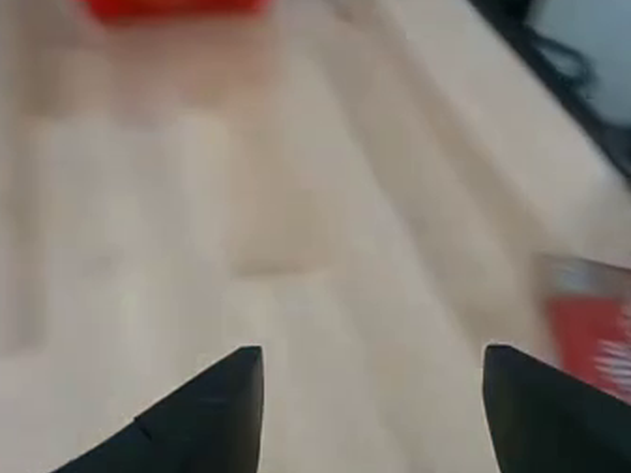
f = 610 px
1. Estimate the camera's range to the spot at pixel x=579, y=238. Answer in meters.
Around 0.318 meters.
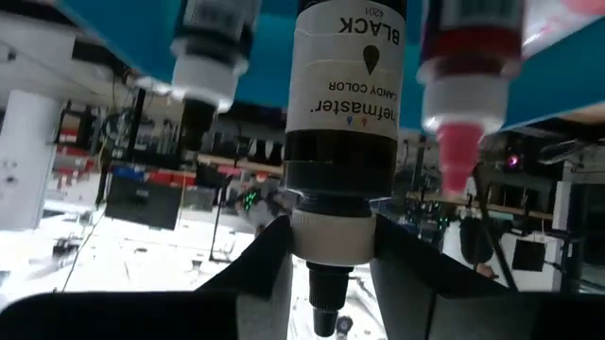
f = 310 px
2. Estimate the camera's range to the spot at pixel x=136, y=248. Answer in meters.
Around 4.137 meters.
